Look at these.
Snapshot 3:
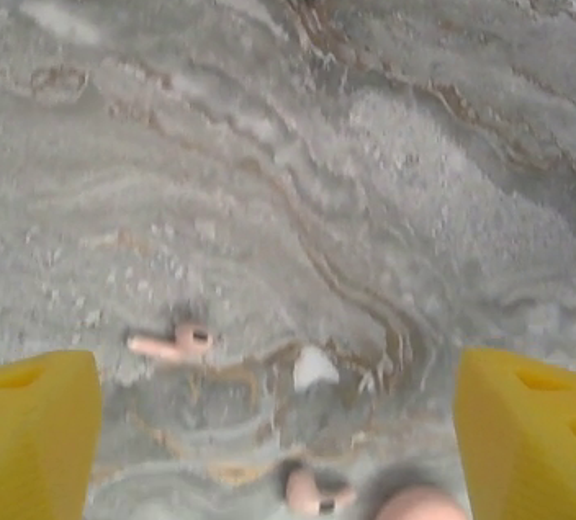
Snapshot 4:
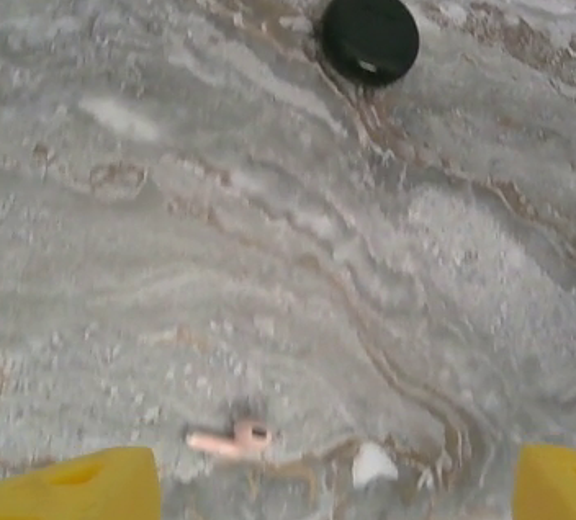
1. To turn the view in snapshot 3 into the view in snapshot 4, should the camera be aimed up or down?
up
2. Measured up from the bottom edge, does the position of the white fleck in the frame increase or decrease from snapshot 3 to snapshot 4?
decrease
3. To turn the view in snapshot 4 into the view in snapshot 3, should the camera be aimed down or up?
down
